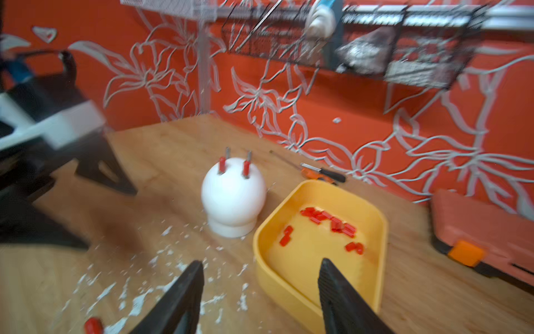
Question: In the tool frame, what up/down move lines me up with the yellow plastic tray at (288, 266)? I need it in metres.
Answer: down by 0.189

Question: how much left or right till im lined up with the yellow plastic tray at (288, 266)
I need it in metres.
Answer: right by 0.042

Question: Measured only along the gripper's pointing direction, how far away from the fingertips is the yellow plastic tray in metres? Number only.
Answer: 0.141

